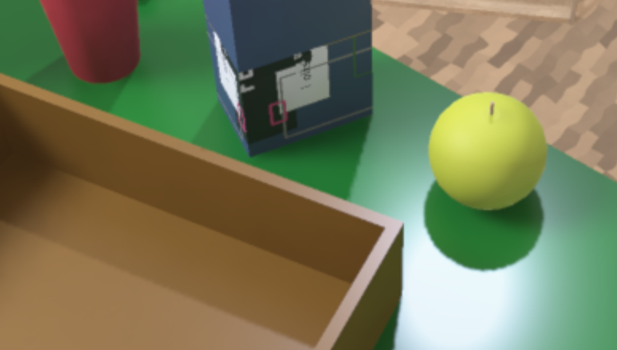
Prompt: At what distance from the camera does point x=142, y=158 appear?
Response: 0.776 meters.

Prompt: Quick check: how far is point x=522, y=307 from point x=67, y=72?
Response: 0.381 meters.

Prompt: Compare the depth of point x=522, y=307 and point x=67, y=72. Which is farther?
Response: Point x=67, y=72.

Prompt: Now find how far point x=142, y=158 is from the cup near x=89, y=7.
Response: 0.122 meters.

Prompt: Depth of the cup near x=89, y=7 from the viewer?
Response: 0.826 meters.

